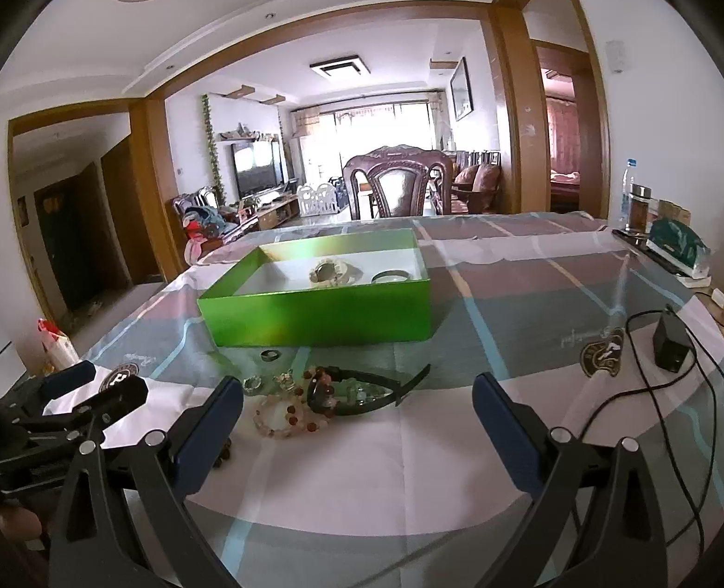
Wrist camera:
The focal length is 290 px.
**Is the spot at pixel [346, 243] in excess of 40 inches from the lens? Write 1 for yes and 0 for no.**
0

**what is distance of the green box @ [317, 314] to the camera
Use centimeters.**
30.1 centimeters from the camera.

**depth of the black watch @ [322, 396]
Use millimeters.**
The depth is 230 millimeters.

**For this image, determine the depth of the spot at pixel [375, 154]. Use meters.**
About 1.071 meters.

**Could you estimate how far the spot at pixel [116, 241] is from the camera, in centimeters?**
The depth is 290.4 centimeters.

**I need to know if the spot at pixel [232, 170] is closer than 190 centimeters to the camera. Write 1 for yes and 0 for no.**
0

